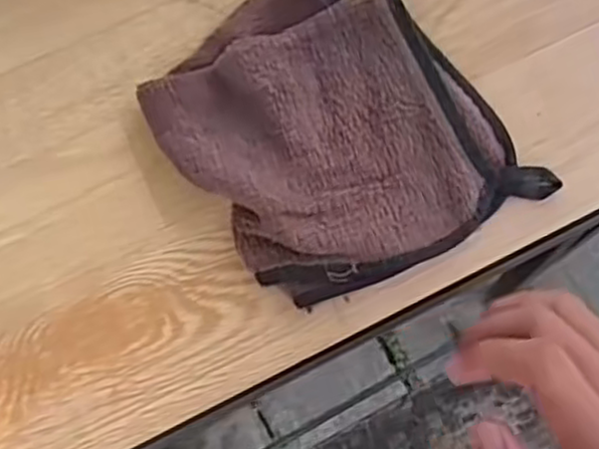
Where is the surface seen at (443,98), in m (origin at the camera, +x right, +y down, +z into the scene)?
(0.079, -0.069, 0.402)

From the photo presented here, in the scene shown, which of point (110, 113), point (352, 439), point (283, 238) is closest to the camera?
point (283, 238)

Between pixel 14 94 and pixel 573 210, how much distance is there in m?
0.319

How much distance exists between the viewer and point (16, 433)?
0.380 metres

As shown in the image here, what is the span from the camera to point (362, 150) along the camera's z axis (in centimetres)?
39.6

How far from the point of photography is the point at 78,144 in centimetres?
42.2

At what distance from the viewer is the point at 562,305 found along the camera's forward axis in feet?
1.081

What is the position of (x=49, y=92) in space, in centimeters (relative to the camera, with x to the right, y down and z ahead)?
(-14.2, -7.5, 43.5)

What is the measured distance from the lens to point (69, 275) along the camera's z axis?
1.326 ft

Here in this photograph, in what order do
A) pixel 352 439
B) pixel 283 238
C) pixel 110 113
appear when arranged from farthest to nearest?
pixel 352 439 > pixel 110 113 > pixel 283 238

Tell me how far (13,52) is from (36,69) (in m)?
0.020

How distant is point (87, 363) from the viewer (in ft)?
1.273

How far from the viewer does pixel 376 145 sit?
39.8 cm

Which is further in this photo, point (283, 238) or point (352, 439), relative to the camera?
point (352, 439)

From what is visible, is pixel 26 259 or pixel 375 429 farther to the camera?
pixel 375 429

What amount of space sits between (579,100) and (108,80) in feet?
0.882

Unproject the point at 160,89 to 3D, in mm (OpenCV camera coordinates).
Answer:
(-75, -73, 408)

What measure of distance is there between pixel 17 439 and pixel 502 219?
10.50 inches

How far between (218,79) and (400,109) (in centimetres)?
10.1

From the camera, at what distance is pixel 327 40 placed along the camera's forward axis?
1.362 feet

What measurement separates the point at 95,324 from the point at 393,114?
0.625 feet

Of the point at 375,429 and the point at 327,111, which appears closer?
the point at 327,111

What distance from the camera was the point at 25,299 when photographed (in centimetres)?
40.1
